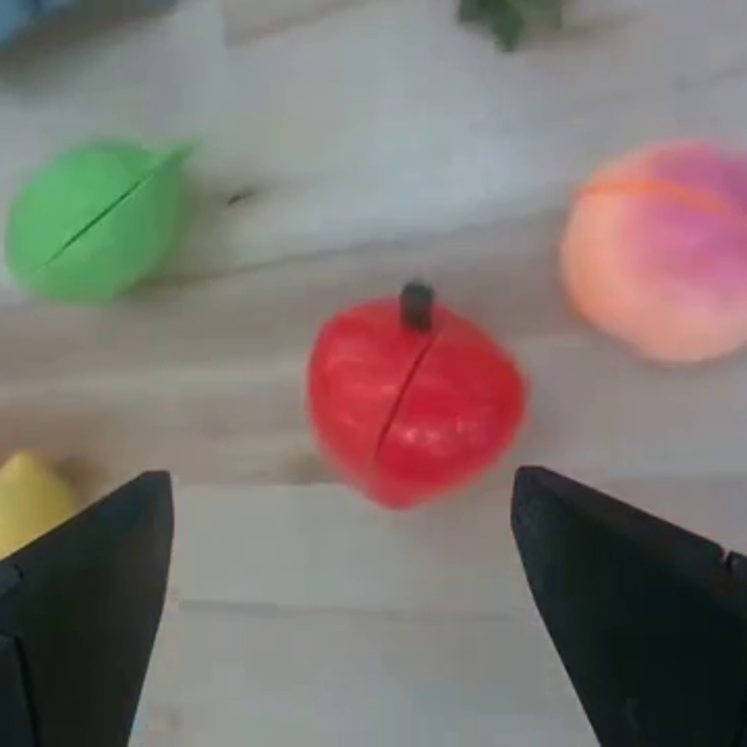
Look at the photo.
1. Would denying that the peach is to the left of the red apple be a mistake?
No
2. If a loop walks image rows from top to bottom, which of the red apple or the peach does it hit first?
The peach
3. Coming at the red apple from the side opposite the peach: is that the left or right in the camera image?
Left
